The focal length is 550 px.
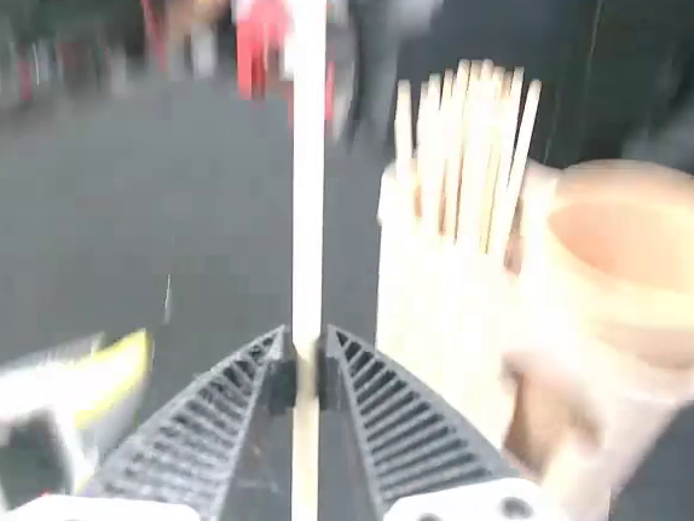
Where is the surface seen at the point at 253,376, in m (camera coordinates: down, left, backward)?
(0.023, 0.018, -0.108)

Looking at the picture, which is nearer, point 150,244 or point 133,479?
point 133,479

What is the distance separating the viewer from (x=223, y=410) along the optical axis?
9.7 cm

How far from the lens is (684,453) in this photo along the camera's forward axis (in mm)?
322

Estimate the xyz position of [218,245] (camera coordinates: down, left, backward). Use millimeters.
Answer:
(-11, 99, -421)

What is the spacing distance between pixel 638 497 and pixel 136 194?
1.351 ft

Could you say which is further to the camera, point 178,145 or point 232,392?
point 178,145

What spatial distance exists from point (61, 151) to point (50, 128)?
4.0 cm

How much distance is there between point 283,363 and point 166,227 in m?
0.34

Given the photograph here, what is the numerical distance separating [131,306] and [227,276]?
6.9cm

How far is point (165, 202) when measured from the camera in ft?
1.48

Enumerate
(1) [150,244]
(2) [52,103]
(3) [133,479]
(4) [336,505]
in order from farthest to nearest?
(2) [52,103] → (1) [150,244] → (4) [336,505] → (3) [133,479]

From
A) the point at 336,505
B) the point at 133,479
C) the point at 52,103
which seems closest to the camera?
the point at 133,479

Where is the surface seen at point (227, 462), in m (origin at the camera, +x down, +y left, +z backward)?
(0.032, 0.019, -0.087)

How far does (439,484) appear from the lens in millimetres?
85

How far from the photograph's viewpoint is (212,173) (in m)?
0.47

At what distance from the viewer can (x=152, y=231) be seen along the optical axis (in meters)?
0.43

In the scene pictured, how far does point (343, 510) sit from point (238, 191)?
26.8 centimetres

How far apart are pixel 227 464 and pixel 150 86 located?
21.64 inches

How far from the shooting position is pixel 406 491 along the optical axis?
8.4cm

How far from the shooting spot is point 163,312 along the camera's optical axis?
14.93 inches

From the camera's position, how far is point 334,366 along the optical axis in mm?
119

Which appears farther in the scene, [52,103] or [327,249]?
[52,103]
